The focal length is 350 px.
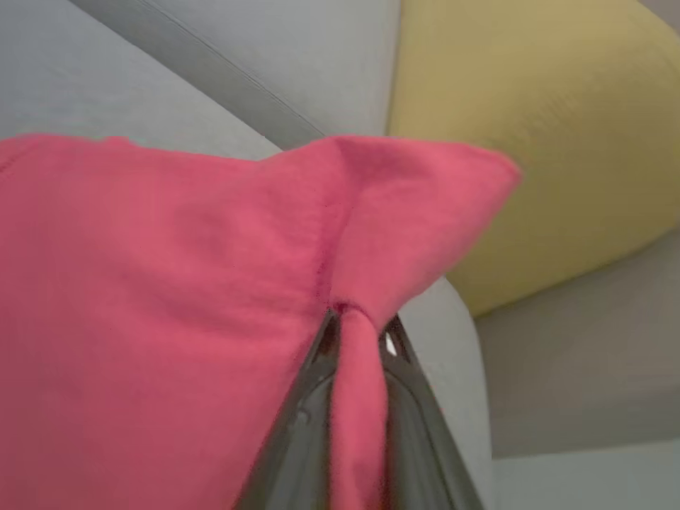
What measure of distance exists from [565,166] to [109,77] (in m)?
0.45

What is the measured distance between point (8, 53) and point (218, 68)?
7.82 inches

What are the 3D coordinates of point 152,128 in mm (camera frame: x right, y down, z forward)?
(-144, -97, 281)

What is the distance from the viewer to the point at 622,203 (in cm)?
41.4

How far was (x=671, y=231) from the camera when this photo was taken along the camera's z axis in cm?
43.7

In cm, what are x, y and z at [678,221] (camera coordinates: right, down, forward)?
(44.4, -4.6, 43.0)

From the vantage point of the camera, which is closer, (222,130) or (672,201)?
(222,130)

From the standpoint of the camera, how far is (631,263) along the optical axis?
46.1 cm

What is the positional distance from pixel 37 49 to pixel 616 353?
25.86 inches

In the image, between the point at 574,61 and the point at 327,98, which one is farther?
the point at 327,98

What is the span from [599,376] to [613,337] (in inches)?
2.18

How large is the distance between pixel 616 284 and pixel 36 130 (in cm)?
63.3

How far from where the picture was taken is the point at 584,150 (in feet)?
1.24

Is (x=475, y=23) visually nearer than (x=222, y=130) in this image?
No

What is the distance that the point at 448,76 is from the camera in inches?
20.71

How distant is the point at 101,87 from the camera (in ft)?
0.89

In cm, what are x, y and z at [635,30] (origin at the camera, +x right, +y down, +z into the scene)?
(30.9, -23.6, 35.6)

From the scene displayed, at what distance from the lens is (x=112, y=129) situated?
0.26m

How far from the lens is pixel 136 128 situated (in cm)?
27.0

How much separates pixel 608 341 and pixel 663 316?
69 millimetres

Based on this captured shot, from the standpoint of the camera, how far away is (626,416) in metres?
0.39

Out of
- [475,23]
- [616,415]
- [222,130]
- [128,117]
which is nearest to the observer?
[128,117]

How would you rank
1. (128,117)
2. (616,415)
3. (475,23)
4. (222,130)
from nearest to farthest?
(128,117), (222,130), (616,415), (475,23)
